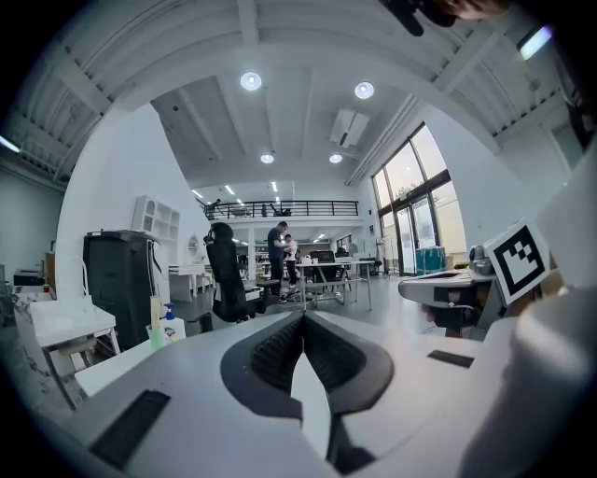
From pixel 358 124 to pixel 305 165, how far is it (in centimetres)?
327.6

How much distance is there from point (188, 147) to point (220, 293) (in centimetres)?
739.9

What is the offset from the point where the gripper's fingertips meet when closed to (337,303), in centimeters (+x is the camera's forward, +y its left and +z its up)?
(221.2, -65.1, -106.6)

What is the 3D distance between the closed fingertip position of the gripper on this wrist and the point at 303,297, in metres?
1.936

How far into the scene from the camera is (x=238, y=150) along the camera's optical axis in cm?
575.1

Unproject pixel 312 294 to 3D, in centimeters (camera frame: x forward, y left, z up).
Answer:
(287.7, -27.8, -115.0)

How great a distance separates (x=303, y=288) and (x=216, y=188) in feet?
26.372

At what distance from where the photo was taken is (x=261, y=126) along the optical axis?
4.659 meters

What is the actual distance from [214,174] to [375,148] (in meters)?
7.402

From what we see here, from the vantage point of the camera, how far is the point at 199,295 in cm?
282.7

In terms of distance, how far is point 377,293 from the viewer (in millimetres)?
2674

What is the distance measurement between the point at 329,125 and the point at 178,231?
19.626 ft

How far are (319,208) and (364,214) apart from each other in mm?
2087

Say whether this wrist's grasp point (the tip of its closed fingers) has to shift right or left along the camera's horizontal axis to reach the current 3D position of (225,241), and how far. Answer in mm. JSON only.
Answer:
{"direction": "left", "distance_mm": 608}

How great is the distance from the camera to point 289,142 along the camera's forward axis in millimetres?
5419

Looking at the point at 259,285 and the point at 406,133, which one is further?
the point at 406,133

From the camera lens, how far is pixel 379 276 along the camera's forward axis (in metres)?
4.745

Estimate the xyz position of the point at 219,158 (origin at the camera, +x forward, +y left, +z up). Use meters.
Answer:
(5.714, 3.877, 3.989)

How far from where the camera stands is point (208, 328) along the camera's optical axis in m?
0.364

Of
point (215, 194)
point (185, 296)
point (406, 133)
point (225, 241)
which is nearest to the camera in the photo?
point (225, 241)

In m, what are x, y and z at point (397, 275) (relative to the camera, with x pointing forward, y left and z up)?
(4.317, -3.456, -1.249)

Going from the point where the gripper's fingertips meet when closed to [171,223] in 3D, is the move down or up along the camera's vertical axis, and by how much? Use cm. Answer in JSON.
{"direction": "up", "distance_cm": 41.2}

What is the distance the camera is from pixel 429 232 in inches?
121.98

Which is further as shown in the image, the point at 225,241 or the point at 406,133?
the point at 406,133

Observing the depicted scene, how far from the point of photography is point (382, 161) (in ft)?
15.432

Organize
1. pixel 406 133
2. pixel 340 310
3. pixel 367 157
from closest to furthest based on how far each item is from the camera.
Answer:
pixel 340 310 → pixel 406 133 → pixel 367 157

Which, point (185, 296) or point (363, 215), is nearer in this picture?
point (185, 296)
